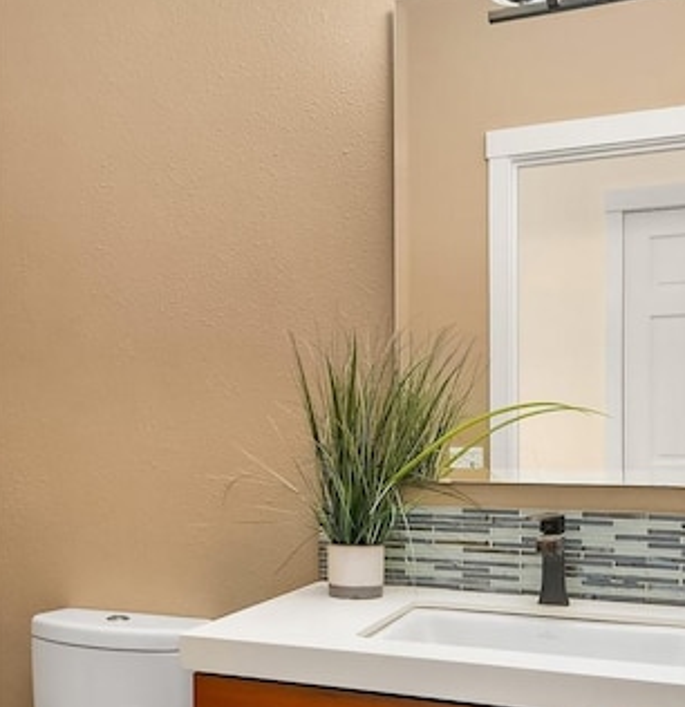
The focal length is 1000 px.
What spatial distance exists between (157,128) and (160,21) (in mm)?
236

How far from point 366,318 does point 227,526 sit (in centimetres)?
53

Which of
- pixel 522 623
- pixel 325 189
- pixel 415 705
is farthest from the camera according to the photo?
pixel 325 189

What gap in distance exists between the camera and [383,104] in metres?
2.00

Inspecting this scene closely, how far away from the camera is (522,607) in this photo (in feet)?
5.71

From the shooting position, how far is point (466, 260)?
1.93m

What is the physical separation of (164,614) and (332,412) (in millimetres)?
612

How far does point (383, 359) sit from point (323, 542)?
0.38m

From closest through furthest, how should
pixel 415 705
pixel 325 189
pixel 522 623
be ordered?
1. pixel 415 705
2. pixel 522 623
3. pixel 325 189

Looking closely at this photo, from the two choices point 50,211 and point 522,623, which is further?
point 50,211

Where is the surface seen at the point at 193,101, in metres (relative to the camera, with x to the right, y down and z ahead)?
(-0.32, -0.54, 2.16)

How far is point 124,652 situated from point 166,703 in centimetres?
13

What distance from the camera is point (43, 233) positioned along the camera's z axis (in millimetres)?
2283

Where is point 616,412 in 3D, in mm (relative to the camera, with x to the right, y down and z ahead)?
(477, 107, 1809)

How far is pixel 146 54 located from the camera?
87.0 inches

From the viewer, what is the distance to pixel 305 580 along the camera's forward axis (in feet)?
6.60

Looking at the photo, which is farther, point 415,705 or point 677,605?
point 677,605

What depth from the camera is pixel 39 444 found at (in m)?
2.25

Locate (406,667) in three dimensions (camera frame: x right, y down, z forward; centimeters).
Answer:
(8, 42, 131)

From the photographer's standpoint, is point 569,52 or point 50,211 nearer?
point 569,52

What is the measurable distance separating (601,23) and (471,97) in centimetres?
25

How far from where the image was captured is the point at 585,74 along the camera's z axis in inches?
73.3

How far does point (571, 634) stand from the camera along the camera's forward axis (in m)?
1.66
